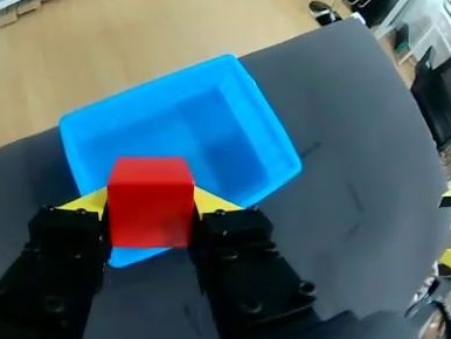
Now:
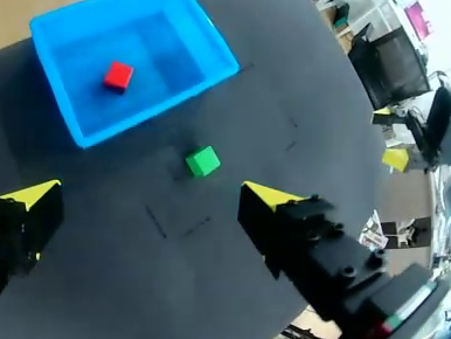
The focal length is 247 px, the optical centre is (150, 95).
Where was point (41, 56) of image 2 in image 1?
[71, 162]
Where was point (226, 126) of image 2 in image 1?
[283, 222]
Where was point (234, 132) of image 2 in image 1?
[291, 227]
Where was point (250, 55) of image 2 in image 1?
[317, 130]
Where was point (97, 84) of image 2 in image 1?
hidden
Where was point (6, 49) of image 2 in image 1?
[43, 134]
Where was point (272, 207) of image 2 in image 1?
on the gripper
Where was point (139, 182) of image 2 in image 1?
[180, 285]
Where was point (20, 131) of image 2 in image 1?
hidden
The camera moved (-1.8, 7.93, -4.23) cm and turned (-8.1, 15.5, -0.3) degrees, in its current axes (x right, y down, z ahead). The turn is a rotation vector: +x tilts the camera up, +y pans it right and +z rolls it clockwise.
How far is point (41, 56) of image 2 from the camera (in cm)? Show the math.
Match in image 1: (71, 162)
Lens distortion: too large to triangulate
Depth by eye ≈ 24.9 cm
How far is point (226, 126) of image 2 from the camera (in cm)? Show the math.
Match in image 1: (283, 222)
Lens distortion: too large to triangulate
Depth by eye ≈ 35.8 cm
